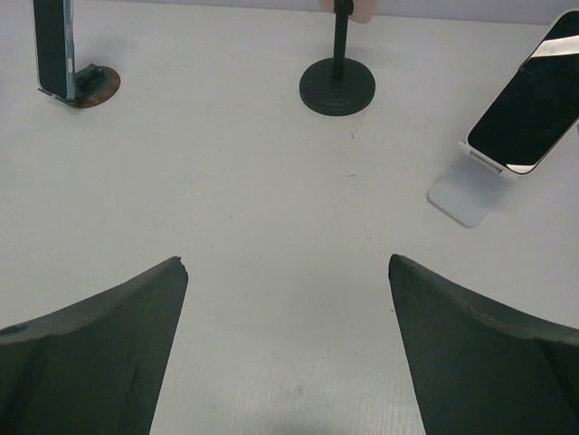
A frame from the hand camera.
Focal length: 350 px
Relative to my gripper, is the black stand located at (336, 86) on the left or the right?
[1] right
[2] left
1
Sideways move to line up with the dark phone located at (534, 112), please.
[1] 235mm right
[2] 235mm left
1
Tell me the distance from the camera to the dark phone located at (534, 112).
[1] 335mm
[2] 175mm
1
